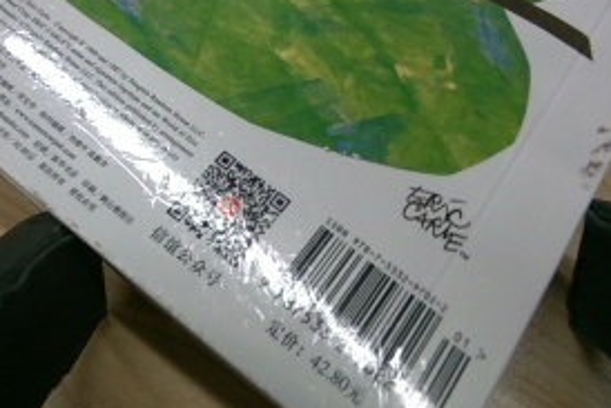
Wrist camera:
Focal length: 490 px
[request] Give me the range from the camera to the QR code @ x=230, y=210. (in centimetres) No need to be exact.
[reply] Roughly 7 centimetres from the viewpoint.
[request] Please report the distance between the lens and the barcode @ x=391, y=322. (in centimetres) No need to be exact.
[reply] Estimated at 7 centimetres.
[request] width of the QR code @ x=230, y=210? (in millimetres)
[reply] 13 millimetres, roughly.
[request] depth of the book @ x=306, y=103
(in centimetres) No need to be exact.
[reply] Estimated at 8 centimetres.
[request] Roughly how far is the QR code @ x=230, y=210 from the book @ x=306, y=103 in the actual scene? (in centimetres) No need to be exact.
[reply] 2 centimetres or so.
